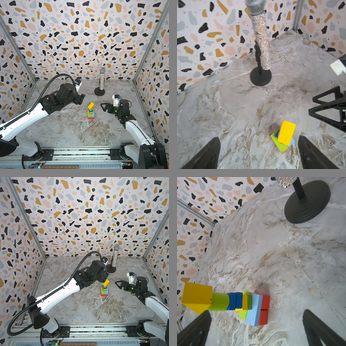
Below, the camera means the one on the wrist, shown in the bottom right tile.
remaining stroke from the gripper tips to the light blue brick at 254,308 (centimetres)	8
